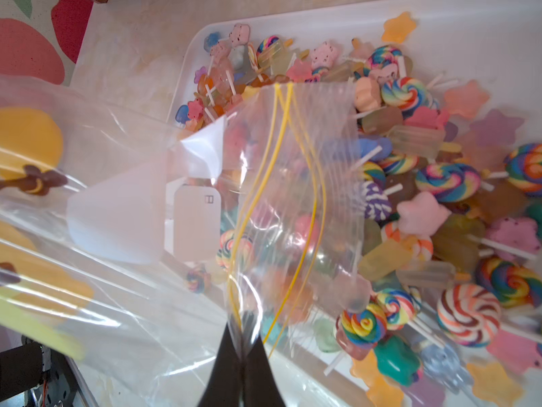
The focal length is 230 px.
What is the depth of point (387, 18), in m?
0.178
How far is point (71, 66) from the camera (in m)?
0.526
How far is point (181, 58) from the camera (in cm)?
30.9
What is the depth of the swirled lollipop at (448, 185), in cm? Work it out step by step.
Real span ≈ 2.1 cm
Opposite edges: (448, 163), (448, 201)
Span in the image = 201 - 163 = 38 px
Distance from the camera = focal length × real span / span in the image = 230 × 2.1 / 38 = 12.7 cm
